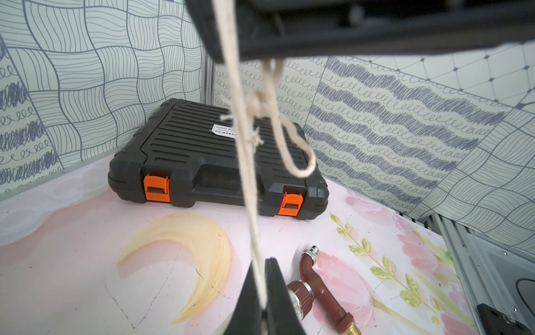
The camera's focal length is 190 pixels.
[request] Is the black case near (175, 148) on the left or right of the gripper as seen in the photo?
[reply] left
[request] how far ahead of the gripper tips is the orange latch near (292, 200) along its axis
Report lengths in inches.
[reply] 8.1 inches
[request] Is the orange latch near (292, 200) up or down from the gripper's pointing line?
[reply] down
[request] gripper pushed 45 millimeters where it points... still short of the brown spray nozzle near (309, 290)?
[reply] yes
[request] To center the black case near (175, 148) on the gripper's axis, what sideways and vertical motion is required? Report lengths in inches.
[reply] 6.2 inches to the left, 1.6 inches down
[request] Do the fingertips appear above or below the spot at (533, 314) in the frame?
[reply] above
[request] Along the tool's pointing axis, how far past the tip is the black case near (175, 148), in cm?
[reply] 24.7 centimeters
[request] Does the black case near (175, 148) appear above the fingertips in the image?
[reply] yes
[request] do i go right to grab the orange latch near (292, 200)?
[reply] yes
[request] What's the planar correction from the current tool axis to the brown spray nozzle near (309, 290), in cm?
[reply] 6.0 centimeters to the right, 16.5 centimeters down
